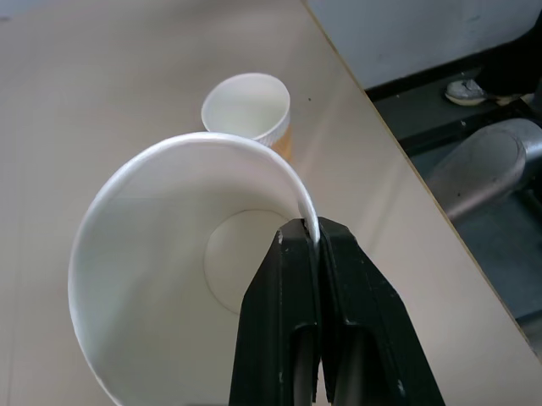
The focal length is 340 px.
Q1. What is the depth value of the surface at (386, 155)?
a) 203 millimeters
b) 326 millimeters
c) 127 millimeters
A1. b) 326 millimeters

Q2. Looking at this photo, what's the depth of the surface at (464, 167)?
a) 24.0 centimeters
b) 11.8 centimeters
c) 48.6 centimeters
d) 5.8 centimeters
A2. c) 48.6 centimeters

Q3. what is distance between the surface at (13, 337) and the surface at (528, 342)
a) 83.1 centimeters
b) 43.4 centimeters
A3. b) 43.4 centimeters

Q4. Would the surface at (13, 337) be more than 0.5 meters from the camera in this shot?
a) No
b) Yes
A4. a) No

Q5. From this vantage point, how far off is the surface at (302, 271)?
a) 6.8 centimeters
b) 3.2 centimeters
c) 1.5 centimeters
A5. a) 6.8 centimeters

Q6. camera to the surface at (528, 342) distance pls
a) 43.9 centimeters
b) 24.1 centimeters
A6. b) 24.1 centimeters

